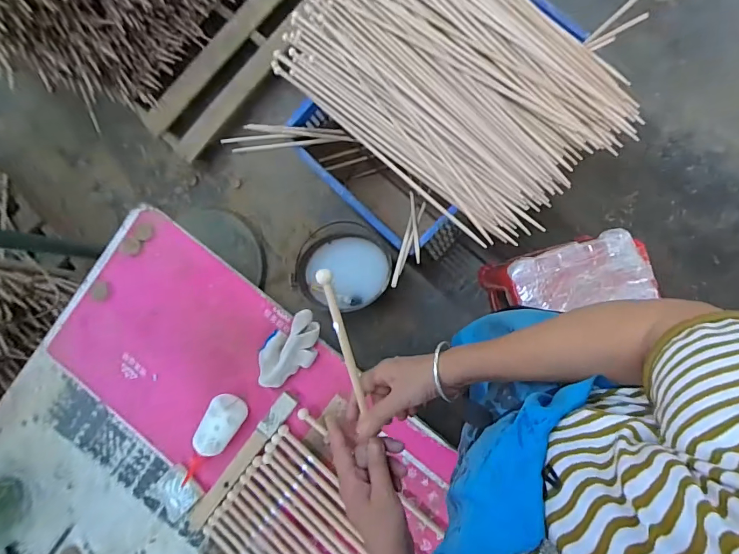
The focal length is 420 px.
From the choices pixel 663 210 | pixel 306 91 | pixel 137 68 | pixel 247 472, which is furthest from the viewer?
pixel 137 68

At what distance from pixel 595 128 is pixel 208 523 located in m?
1.085

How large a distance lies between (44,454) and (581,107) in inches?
52.87

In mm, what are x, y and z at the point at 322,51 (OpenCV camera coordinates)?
(-106, -535, 1024)

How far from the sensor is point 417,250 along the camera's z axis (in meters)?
0.960

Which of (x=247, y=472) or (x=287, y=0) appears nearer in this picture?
(x=247, y=472)

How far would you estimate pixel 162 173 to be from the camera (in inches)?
62.71

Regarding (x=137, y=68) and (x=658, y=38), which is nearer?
(x=658, y=38)

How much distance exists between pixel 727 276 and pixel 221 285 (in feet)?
4.396

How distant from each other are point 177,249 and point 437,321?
2.587ft

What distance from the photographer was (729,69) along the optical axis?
3.667ft

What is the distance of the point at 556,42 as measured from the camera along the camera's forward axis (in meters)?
0.910

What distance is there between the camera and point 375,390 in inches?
21.06

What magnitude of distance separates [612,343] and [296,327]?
53.7cm

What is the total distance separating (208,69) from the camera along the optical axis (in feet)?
4.956

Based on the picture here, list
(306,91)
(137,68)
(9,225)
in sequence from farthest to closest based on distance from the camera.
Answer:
1. (9,225)
2. (137,68)
3. (306,91)

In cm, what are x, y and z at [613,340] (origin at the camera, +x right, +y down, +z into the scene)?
(21.1, 5.4, 34.3)

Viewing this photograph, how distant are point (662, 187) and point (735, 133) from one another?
0.238 metres

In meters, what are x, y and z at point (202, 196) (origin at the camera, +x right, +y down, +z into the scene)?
(-0.563, -0.278, 1.538)

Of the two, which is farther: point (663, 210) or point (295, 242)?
point (295, 242)

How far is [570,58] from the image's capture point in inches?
35.36

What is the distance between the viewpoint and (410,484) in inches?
28.30

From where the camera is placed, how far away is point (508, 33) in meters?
0.932
